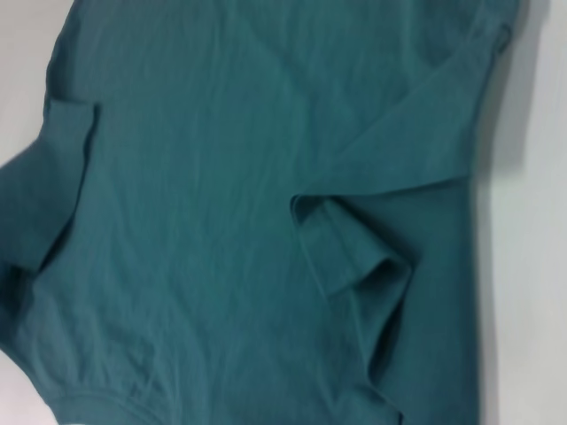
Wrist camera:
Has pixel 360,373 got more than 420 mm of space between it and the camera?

no

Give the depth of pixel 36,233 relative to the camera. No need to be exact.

Approximately 530 mm.

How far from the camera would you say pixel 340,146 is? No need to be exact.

The depth is 333 mm.

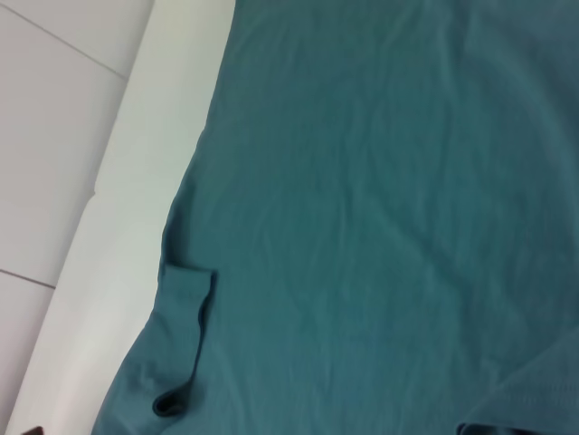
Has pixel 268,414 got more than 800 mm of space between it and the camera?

no

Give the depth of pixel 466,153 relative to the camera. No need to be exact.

Approximately 368 mm.

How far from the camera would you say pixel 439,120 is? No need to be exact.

The depth is 397 mm.

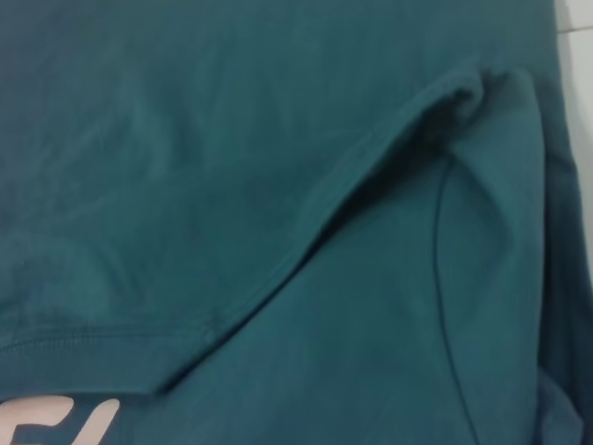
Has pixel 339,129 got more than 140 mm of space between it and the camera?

yes

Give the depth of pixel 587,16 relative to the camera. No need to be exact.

Approximately 299 mm.

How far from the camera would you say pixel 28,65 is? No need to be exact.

The depth is 429 mm.

